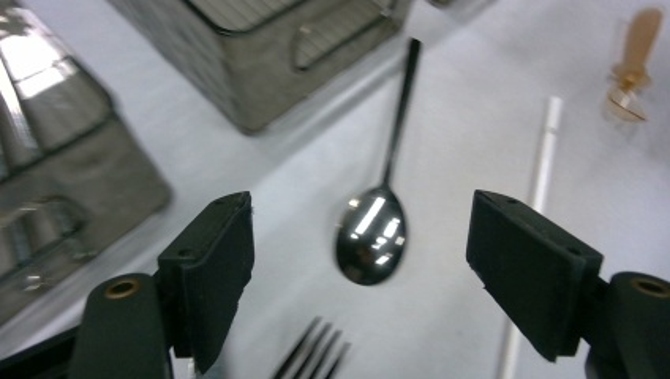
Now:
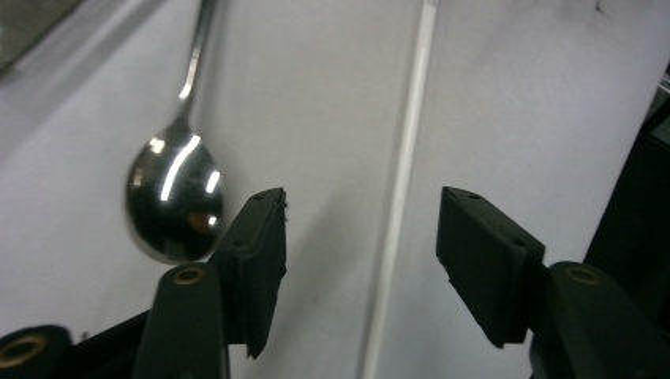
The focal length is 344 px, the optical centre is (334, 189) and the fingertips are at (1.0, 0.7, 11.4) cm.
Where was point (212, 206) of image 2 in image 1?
[387, 247]
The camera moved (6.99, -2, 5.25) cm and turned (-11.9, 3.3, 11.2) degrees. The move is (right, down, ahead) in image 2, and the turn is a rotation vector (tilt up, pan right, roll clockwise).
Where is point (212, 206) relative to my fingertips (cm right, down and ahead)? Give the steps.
Match in image 1: (387, 247)
Lens distortion: small
Without the rotation = (387, 247) rotated by (11.9, -3.3, -11.2) degrees = (370, 166)
Parallax in x = 370 − 212 = 158 px
Pixels from centre = 370 − 334 = 36 px
Depth = (focal length × move right − pixels from centre × move ahead) / parallax = (344 × 6.99 − 36 × 5.25) / 158 = (2404.56 − 189) / 158 = 2215.56 / 158 = 14.0 cm
Right of the camera = (x − centre x) × depth / focal length = (212 − 334) × 14.0 / 344 = -5.0 cm
Down from the camera = (y − centre y) × depth / focal length = (206 − 189) × 14.0 / 344 = 0.7 cm
Offset = (right, down, depth) − fingertips = (-5.0, 0.7, 14.0) − (1.0, 0.7, 11.4) = (-6.0, 0.0, 2.6) cm
Between the fingers? no
